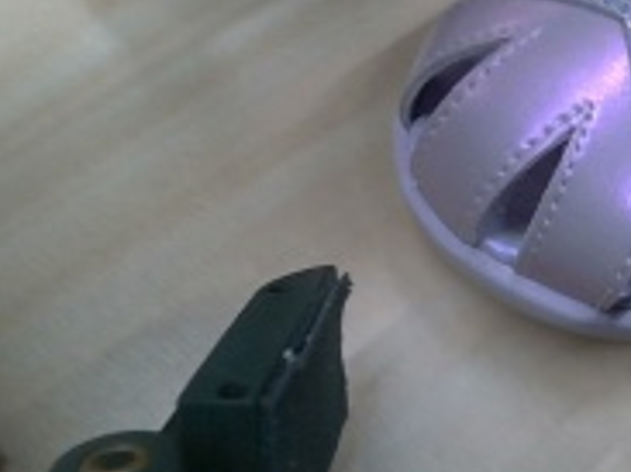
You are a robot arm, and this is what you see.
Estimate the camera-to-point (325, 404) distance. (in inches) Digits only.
3.5
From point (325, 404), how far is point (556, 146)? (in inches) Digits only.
2.0
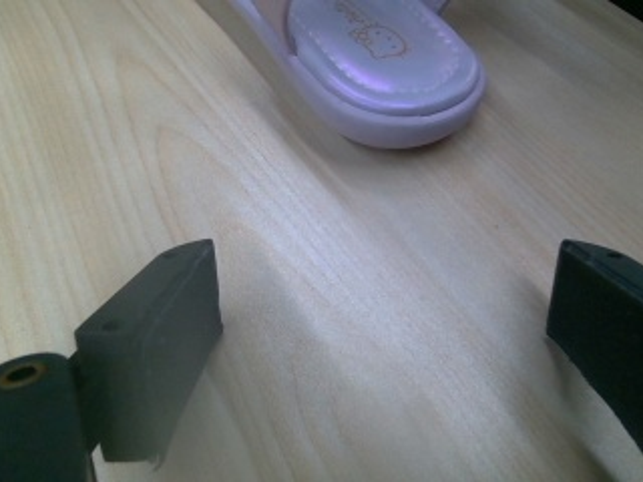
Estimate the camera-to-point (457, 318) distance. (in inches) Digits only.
4.0
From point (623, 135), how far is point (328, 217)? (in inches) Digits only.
3.6
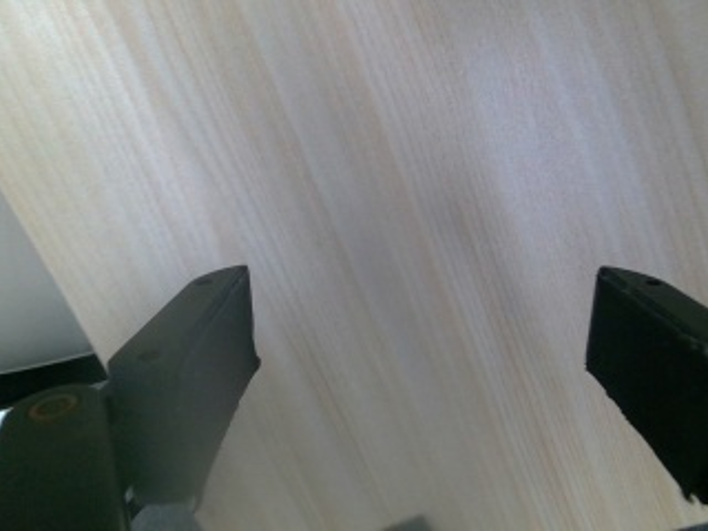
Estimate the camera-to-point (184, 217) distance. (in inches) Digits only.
6.8
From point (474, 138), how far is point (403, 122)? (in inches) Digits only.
0.9
